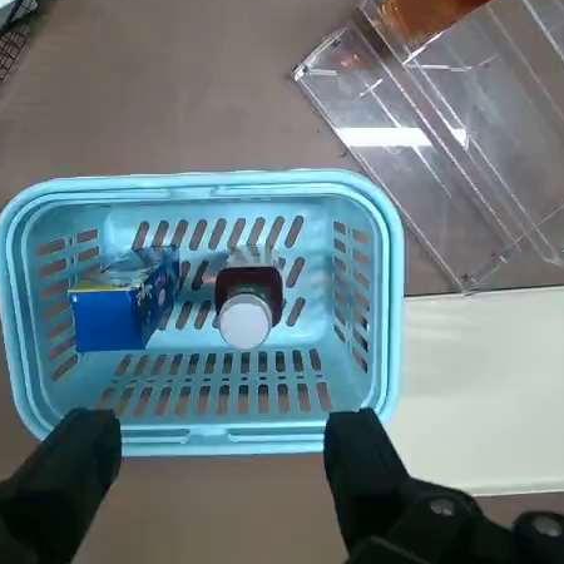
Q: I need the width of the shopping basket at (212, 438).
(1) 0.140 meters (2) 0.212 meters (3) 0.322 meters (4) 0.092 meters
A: (3)
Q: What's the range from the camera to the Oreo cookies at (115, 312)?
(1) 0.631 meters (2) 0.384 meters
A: (2)
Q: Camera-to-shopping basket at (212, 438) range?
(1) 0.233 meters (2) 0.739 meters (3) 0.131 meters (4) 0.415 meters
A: (4)
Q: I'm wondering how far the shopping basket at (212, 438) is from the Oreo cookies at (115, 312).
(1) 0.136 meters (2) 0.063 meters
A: (1)
